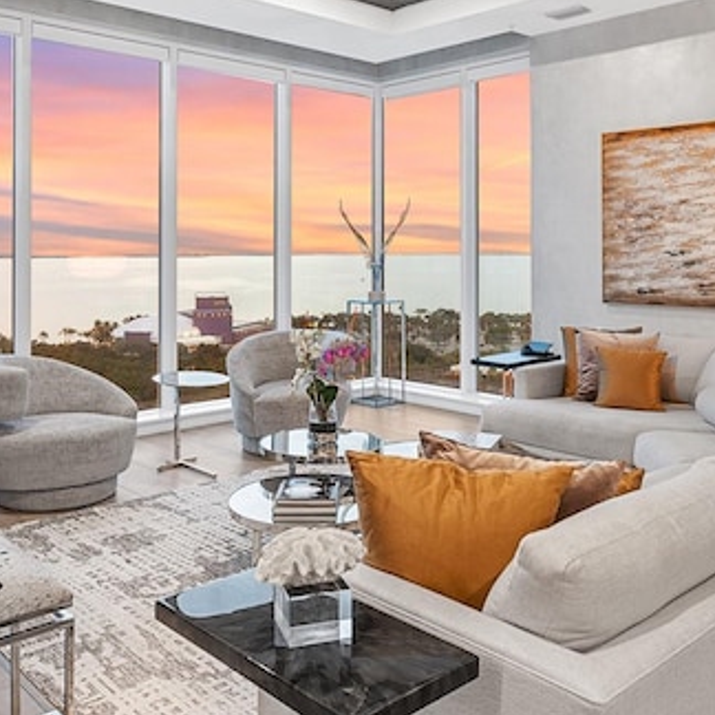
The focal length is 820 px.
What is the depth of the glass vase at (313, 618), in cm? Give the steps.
Edge pixels: (272, 614), (353, 614)
True span ≈ 14.9 cm
Span in the image = 353 - 272 = 81 px
Depth = focal length × true span / span in the image = 820 × 14.9 / 81 = 150.8 cm
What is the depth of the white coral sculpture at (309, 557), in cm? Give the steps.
Edge pixels: (256, 561), (364, 551)
True span ≈ 19.9 cm
Span in the image = √((364 - 256)² + (561 - 551)²) = 108 px
Depth = focal length × true span / span in the image = 820 × 19.9 / 108 = 151.1 cm
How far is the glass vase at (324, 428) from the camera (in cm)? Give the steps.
Edge pixels: (322, 405), (322, 463)
True span ≈ 27.0 cm
Span in the image = 463 - 405 = 58 px
Depth = focal length × true span / span in the image = 820 × 27.0 / 58 = 381.7 cm
